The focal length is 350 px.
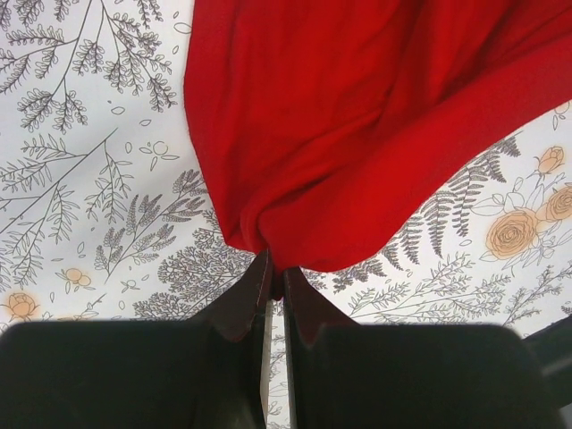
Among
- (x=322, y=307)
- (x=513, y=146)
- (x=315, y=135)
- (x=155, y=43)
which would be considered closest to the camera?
(x=322, y=307)

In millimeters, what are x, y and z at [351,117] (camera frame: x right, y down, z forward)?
(42, -58, 203)

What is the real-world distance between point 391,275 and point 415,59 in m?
0.15

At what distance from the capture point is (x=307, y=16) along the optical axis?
178 mm

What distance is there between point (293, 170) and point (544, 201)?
0.618 feet

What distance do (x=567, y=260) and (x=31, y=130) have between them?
0.38m

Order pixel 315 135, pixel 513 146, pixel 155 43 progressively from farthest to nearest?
1. pixel 513 146
2. pixel 315 135
3. pixel 155 43

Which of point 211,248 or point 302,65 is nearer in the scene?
point 302,65

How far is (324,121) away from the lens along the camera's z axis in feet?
0.66

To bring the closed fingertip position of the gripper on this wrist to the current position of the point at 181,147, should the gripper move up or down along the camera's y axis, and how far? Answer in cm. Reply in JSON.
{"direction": "up", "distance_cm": 5.8}

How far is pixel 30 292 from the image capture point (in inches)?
9.10

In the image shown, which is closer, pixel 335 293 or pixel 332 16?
pixel 332 16

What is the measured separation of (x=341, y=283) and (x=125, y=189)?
0.526 feet

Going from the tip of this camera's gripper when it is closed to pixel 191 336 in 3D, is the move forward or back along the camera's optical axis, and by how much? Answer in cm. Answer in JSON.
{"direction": "back", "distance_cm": 11.0}

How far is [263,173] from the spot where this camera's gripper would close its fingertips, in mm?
71

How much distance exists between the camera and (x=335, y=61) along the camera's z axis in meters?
0.19

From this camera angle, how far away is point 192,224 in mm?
224

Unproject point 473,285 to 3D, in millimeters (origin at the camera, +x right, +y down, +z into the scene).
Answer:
(153, 53, 273)

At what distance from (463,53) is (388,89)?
0.04 metres

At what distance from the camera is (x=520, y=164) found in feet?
0.76

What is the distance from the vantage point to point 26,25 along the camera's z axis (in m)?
0.17

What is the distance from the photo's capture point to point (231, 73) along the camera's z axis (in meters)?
0.18

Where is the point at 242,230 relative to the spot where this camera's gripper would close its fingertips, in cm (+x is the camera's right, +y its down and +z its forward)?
(-2.0, -1.1, 5.4)

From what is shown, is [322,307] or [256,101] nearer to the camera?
[322,307]

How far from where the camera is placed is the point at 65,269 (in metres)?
0.23

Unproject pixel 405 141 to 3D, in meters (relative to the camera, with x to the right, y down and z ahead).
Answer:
(0.072, -0.043, 0.199)
